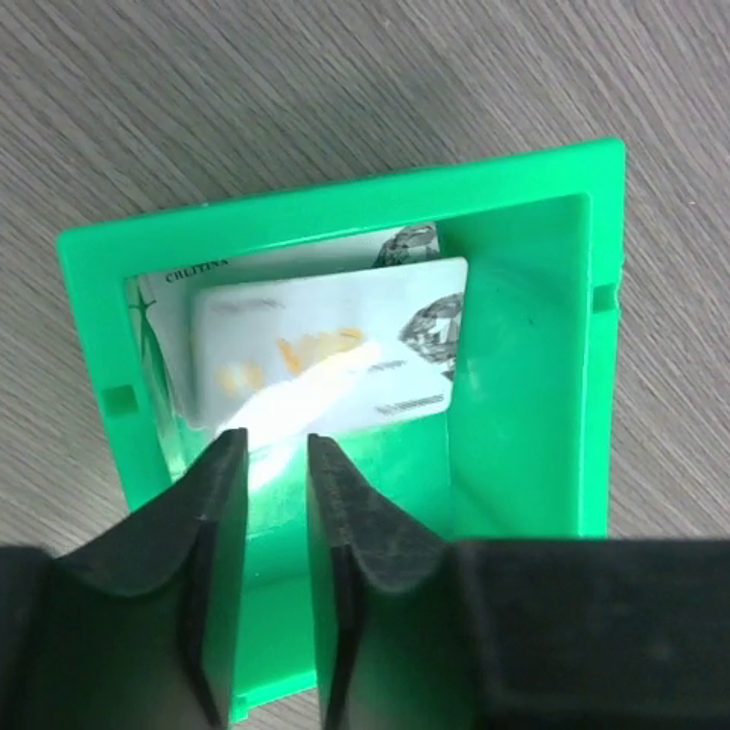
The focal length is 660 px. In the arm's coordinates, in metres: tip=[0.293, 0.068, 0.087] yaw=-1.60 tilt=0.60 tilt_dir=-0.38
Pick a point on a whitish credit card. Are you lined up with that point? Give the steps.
Whitish credit card: pixel (324, 353)
Where the gripper would land if lowered vertically: (243, 393)
Error right in the image: about 0.024 m
Error up in the image: about 0.010 m
Image right, in the arm's axes = (cos(yaw), sin(yaw)) = (cos(-1.60), sin(-1.60)) = (-0.029, -1.000)
Image up, in the arm's axes = (-sin(yaw), cos(yaw)) = (1.000, -0.029)
Move = error right * image right + error up * image up = 0.024 * (-0.029, -1.000) + 0.010 * (1.000, -0.029) = (0.009, -0.024) m
Target = tip + move = (0.293, 0.068) + (0.009, -0.024) = (0.302, 0.044) m
Distance to move = sqrt(0.009^2 + (-0.024)^2) = 0.026 m
Lined up (within 0.02 m)? 0.026 >= 0.02, so no
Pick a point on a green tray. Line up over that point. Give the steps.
Green tray: pixel (493, 467)
Where the gripper would land if lowered vertically: (243, 393)
Error right in the image: about 0.083 m
Error up in the image: about -0.034 m
Image right, in the arm's axes = (cos(yaw), sin(yaw)) = (cos(-1.60), sin(-1.60)) = (-0.029, -1.000)
Image up, in the arm's axes = (-sin(yaw), cos(yaw)) = (1.000, -0.029)
Move = error right * image right + error up * image up = 0.083 * (-0.029, -1.000) + (-0.034) * (1.000, -0.029) = (-0.036, -0.082) m
Target = tip + move = (0.293, 0.068) + (-0.036, -0.082) = (0.257, -0.014) m
Distance to move = sqrt((-0.036)^2 + (-0.082)^2) = 0.090 m
Already lined up (within 0.02 m)? 0.090 >= 0.02, so no
